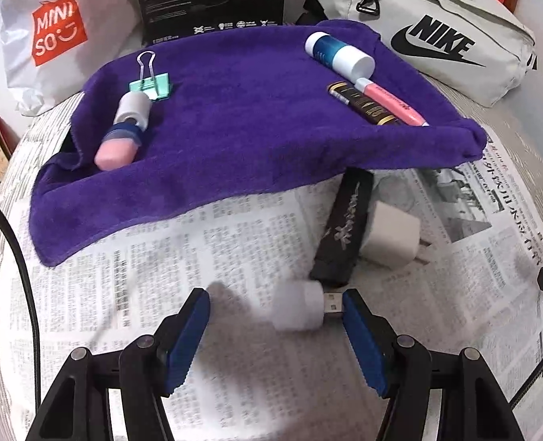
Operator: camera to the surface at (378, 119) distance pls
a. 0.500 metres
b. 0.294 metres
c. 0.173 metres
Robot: c. 0.173 metres
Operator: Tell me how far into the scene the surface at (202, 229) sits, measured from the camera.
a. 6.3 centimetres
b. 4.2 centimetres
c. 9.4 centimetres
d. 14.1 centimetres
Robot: d. 14.1 centimetres
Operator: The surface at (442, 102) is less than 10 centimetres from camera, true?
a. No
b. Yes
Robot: a. No
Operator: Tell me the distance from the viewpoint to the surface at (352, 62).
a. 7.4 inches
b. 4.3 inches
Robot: a. 7.4 inches
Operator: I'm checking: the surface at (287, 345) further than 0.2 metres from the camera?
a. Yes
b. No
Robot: b. No
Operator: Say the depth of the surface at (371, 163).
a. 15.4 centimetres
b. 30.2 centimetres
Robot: a. 15.4 centimetres
